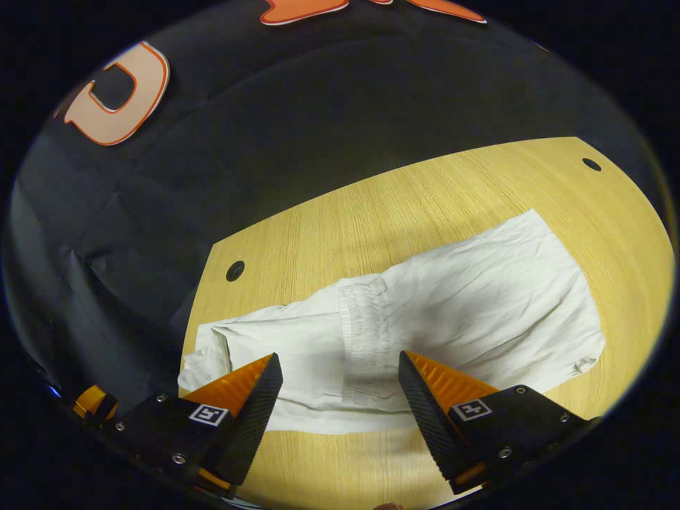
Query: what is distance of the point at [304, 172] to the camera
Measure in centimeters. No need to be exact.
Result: Approximately 43 cm
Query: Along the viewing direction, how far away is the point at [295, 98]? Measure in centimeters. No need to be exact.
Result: Approximately 28 cm
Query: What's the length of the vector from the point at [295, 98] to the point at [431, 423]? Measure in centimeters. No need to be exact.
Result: Approximately 44 cm
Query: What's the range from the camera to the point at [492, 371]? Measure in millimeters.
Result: Approximately 141 mm
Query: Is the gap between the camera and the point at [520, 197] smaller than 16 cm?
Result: No
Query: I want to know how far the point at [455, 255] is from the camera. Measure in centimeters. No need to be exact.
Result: Approximately 25 cm
